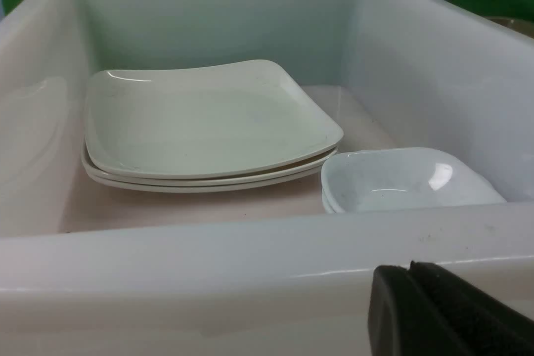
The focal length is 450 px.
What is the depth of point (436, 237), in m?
0.152
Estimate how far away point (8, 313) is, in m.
0.138
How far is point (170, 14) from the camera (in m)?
0.553
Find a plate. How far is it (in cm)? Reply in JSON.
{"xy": [217, 121], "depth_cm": 47.5}
